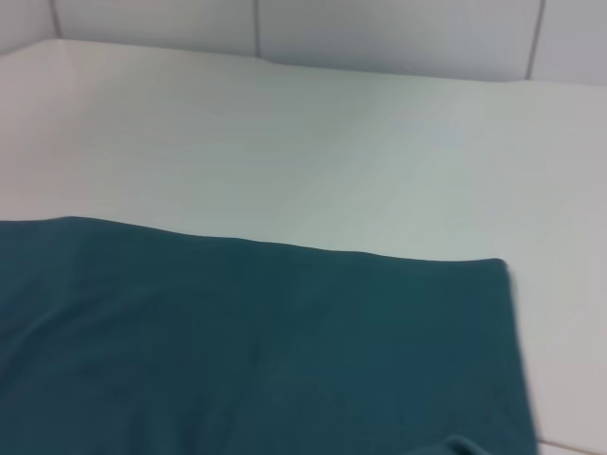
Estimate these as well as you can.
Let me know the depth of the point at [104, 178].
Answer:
About 555 mm.
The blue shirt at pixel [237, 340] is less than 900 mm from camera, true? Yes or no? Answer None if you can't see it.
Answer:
Yes.
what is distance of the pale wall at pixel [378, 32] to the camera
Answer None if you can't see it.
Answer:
About 751 mm.
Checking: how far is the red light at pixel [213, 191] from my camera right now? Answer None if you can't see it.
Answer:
None
